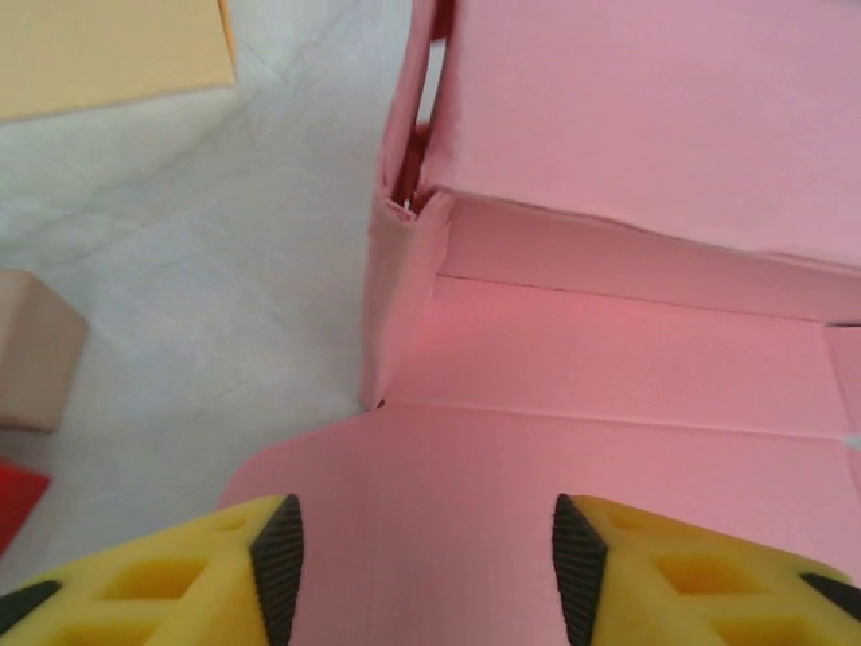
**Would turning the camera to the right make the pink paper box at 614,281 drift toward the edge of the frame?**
no

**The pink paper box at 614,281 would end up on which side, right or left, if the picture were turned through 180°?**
left

